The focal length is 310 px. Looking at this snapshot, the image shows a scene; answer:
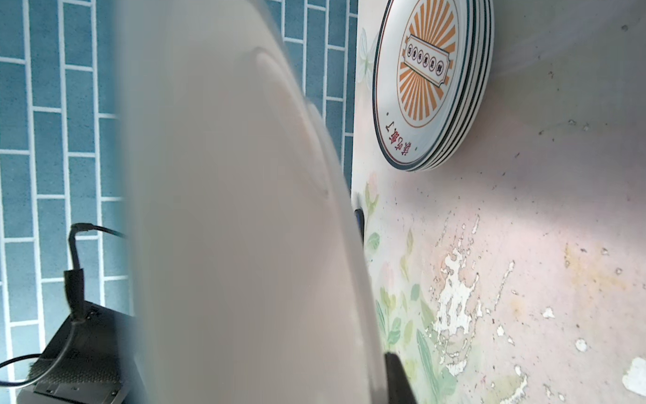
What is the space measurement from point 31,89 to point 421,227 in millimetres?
611

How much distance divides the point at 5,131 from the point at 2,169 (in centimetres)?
5.4

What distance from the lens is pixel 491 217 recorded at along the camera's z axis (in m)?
0.23

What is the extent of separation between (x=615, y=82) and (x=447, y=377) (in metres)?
0.27

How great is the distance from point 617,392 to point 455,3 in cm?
25.3

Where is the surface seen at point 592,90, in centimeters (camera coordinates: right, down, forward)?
(15.0, -5.8, 15.6)

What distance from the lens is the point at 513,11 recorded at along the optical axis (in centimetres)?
21.0

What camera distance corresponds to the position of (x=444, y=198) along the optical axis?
298 millimetres

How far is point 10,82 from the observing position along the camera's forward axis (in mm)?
525

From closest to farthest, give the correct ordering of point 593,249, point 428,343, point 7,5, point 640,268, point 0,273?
point 640,268 < point 593,249 < point 428,343 < point 7,5 < point 0,273

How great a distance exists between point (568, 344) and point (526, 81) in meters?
0.16

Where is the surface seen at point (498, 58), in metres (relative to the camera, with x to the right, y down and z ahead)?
(0.135, -0.103, 0.224)

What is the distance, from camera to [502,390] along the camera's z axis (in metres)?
0.23

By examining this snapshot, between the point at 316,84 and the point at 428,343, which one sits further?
the point at 316,84

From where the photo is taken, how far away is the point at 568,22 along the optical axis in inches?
6.66

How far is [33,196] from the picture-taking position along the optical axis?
1.811 ft

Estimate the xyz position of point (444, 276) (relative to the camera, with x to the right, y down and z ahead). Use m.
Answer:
(0.120, 0.068, 0.300)

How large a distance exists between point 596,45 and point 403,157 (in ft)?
0.55

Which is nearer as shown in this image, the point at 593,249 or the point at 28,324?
the point at 593,249

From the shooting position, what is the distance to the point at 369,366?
0.08 m

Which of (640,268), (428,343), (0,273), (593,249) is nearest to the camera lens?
(640,268)

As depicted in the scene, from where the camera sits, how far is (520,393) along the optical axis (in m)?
0.21

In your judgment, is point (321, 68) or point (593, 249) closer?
point (593, 249)
